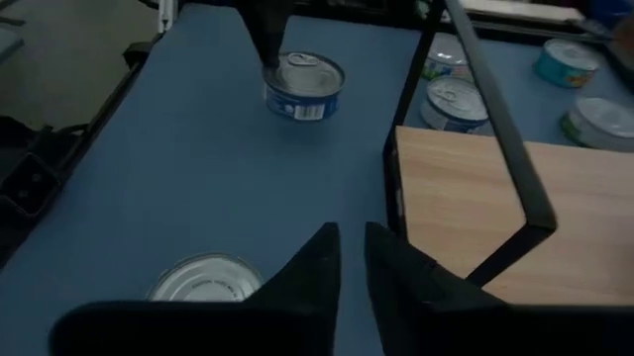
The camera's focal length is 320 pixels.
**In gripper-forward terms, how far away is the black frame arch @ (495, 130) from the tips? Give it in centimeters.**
Estimated 3.7 centimetres.

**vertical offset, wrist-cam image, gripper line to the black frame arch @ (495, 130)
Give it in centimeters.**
Move 2.8 centimetres up.

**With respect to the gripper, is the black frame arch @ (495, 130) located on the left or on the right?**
Right!

